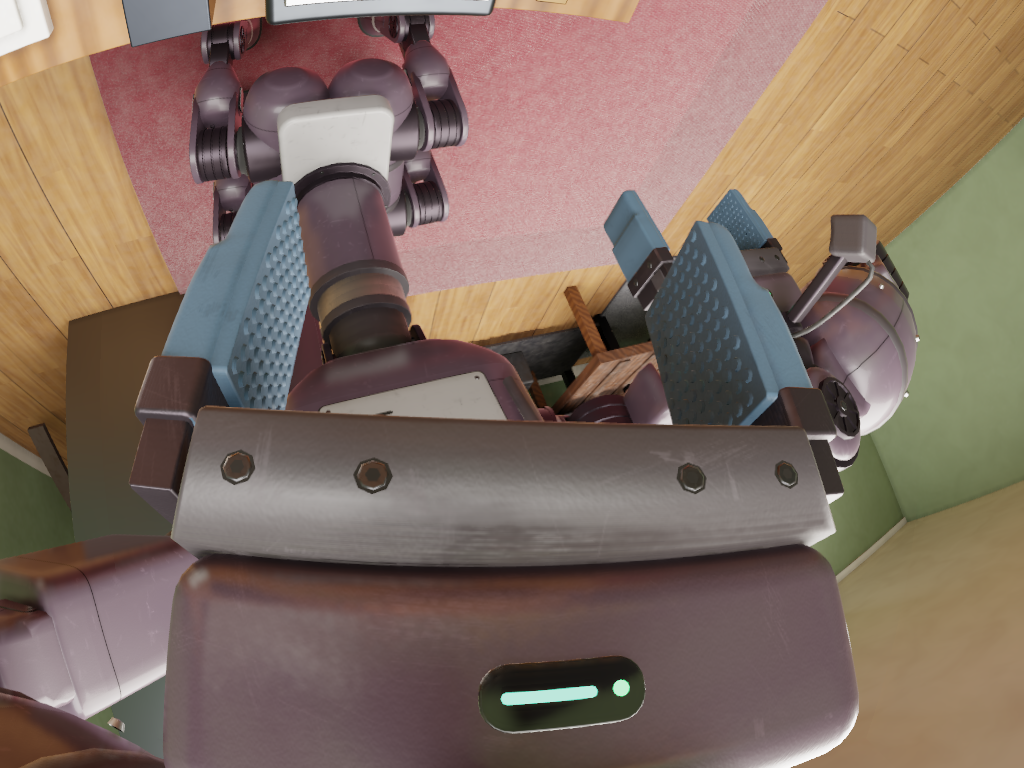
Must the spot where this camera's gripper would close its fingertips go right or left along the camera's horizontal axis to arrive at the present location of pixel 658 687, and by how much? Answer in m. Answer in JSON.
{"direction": "right", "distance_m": 0.022}

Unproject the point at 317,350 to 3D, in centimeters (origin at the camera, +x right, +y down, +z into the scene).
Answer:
(-67.3, -11.6, 172.7)

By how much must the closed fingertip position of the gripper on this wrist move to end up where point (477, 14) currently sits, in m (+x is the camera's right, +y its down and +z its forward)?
(-0.026, -0.295, 0.257)

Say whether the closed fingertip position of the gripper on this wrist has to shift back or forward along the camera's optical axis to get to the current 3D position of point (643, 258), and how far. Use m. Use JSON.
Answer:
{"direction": "forward", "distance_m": 0.192}

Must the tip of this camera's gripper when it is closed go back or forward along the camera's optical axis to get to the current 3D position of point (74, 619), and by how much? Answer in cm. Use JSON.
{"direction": "forward", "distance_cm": 10.3}

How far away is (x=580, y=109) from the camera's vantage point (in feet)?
5.205

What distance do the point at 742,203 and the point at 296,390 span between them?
19.98 inches

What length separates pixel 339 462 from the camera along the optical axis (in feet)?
0.206

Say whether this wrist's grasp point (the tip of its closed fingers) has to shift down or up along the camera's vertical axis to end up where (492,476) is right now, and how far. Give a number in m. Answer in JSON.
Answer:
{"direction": "down", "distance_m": 0.044}

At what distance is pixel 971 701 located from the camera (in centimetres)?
123.6

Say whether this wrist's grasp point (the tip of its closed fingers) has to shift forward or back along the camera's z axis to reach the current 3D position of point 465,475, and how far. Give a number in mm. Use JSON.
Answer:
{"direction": "back", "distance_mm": 62}

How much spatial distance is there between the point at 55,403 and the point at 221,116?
2.138 metres

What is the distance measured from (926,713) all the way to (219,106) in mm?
2960

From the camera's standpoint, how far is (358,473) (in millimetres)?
62

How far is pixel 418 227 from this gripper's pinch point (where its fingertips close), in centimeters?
188.3

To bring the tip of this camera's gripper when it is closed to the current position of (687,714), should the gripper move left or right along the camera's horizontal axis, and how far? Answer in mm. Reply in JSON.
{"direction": "right", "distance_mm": 25}

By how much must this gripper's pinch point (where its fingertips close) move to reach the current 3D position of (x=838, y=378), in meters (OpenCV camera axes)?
(0.223, 0.029, 0.177)

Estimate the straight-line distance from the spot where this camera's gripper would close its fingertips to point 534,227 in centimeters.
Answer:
212.8

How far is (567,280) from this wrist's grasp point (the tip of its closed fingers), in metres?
2.694

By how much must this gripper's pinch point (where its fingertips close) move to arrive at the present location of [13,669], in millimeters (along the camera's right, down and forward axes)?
(-289, 201, 47)
